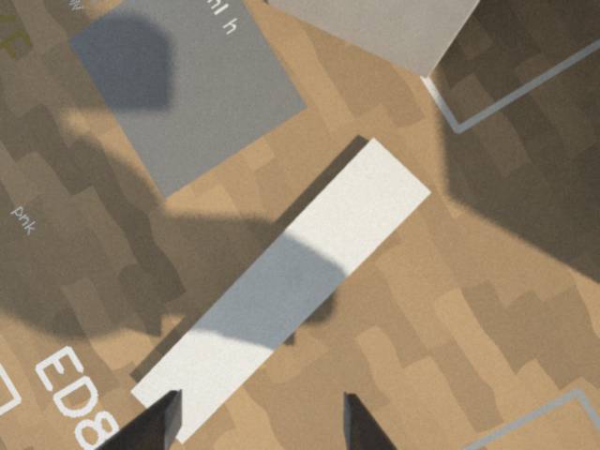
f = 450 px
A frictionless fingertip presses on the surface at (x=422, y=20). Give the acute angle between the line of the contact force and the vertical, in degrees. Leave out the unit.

90

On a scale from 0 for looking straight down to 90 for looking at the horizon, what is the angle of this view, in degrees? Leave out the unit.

6

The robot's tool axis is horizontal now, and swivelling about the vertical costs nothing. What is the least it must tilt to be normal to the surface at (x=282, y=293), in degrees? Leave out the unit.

90

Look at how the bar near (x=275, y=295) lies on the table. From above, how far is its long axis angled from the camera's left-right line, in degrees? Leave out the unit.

46

